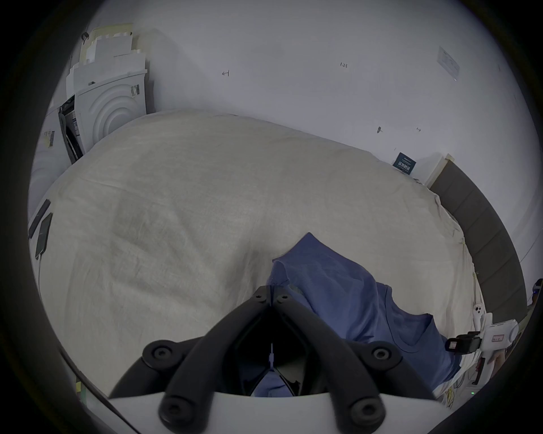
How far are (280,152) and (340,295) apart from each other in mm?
455

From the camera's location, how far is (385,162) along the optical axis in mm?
808

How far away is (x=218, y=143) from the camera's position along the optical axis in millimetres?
478

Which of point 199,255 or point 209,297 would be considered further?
point 199,255

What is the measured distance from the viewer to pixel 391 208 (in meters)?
0.44

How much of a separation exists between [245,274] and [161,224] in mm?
177

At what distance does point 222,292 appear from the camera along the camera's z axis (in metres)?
0.20

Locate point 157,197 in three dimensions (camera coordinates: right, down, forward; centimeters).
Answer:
(-24.4, -4.3, 28.4)

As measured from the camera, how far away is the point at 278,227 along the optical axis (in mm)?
299

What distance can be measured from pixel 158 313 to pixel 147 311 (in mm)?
18

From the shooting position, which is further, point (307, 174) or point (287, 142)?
point (287, 142)

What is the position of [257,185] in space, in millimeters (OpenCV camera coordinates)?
(-35, -74, 364)

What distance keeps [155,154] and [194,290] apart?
0.43 metres

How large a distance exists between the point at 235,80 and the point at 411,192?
113.7 centimetres

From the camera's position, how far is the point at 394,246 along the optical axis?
0.33m

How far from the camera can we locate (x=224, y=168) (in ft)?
1.27

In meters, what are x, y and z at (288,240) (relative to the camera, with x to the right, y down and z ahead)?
(0.028, 0.041, 0.284)

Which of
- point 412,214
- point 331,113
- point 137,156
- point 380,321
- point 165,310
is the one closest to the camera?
point 165,310

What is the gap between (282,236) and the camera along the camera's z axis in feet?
0.94

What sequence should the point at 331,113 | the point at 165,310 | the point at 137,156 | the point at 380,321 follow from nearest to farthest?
the point at 165,310 → the point at 380,321 → the point at 137,156 → the point at 331,113

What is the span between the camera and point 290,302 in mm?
83

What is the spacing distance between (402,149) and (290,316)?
1.21 meters

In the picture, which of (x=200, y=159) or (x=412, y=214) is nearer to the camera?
(x=200, y=159)
